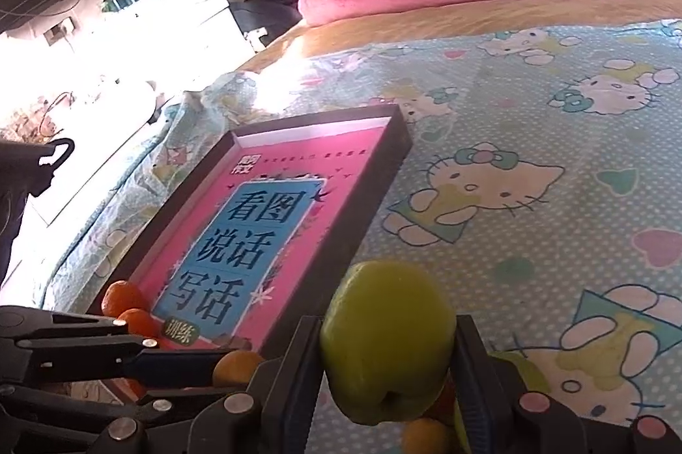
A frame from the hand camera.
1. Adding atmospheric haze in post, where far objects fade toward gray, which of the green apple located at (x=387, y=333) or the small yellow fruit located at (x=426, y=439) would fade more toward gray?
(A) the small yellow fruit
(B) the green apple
A
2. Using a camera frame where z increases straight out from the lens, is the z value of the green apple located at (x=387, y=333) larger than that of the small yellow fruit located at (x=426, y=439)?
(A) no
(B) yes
A
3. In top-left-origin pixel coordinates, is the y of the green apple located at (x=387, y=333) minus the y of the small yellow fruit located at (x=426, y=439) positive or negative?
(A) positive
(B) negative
B
